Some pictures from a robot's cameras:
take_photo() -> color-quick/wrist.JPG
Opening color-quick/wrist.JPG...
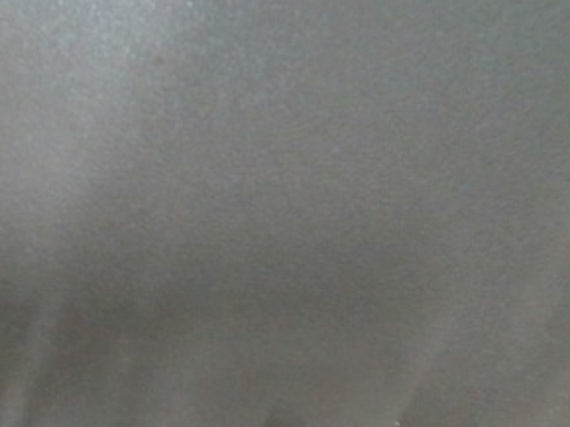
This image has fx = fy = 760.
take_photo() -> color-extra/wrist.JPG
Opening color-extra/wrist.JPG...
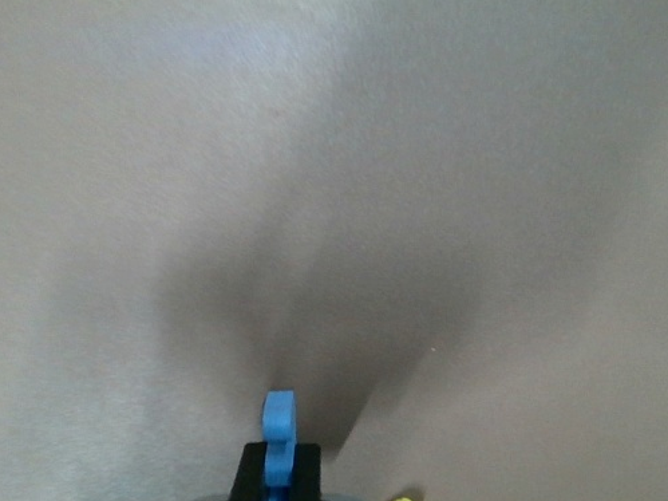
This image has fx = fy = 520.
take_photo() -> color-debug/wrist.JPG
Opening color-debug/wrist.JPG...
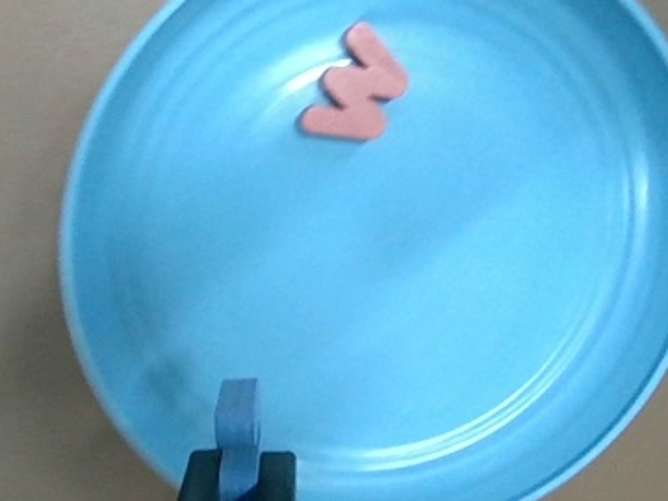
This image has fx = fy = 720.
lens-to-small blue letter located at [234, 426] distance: 0.154 m
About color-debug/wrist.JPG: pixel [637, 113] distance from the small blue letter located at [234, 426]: 0.156 m
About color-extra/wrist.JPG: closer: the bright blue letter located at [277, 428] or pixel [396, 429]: the bright blue letter located at [277, 428]
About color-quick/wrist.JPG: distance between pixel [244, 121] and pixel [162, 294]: 0.037 m
